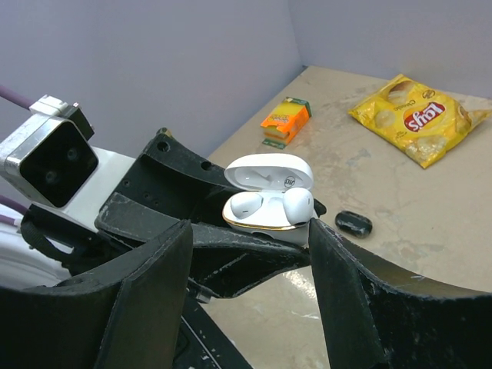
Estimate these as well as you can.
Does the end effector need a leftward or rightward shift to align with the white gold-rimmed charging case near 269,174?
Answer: right
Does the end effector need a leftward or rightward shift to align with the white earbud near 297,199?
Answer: right
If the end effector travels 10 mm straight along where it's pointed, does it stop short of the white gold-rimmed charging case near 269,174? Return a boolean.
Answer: true
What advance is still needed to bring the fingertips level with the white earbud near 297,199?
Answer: 8 mm
